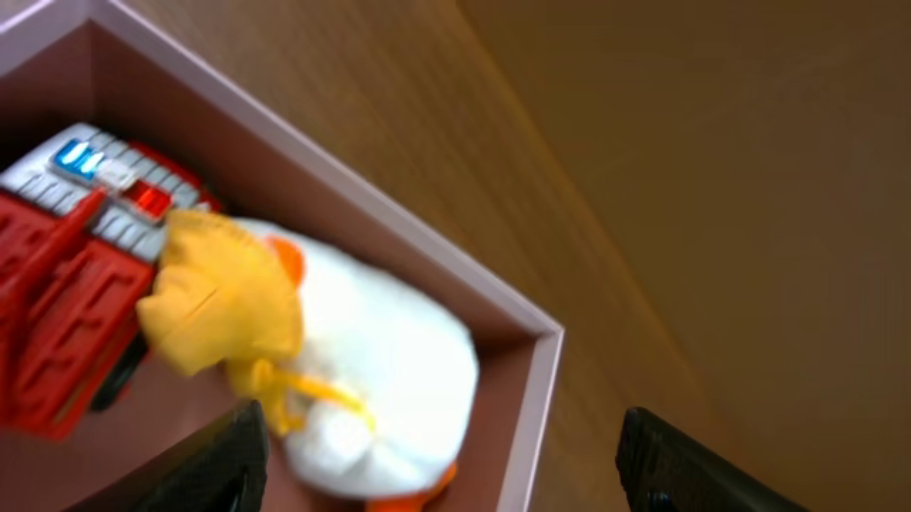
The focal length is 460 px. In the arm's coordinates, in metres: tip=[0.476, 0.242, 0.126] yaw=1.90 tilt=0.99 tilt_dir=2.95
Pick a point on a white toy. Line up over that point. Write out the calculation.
White toy: at (362, 390)
Going straight down, the gripper lands at: (322, 428)
Error right in the image ≈ 0.011 m
Error up in the image ≈ 0.012 m
Image right, in the arm's axes = (cos(yaw), sin(yaw)) = (cos(1.90), sin(1.90)) = (-0.323, 0.946)
Image up, in the arm's axes = (-sin(yaw), cos(yaw)) = (-0.946, -0.323)
Move = error right × image right + error up × image up = 0.011 × (-0.323, 0.946) + 0.012 × (-0.946, -0.323) = (-0.015, 0.007) m
Goal = tip + move = (0.476, 0.242) + (-0.015, 0.007) = (0.461, 0.249) m
Distance to move = √((-0.015)² + 0.007²) = 0.017 m
Lined up before moving (within 0.02 m)? 0.017 < 0.02, so yes
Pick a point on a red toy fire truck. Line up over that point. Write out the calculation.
Red toy fire truck: at (93, 189)
Going straight down, the gripper lands at: (322, 428)
Error right in the image ≈ -0.073 m
Error up in the image ≈ 0.059 m
Image right, in the arm's axes = (cos(yaw), sin(yaw)) = (cos(1.90), sin(1.90)) = (-0.323, 0.946)
Image up, in the arm's axes = (-sin(yaw), cos(yaw)) = (-0.946, -0.323)
Move = error right × image right + error up × image up = -0.073 × (-0.323, 0.946) + 0.059 × (-0.946, -0.323) = (-0.032, -0.088) m
Goal = tip + move = (0.476, 0.242) + (-0.032, -0.088) = (0.444, 0.154) m
Distance to move = √((-0.032)² + (-0.088)²) = 0.094 m
Lined up before moving (within 0.02 m)? 0.094 ≥ 0.02, so no
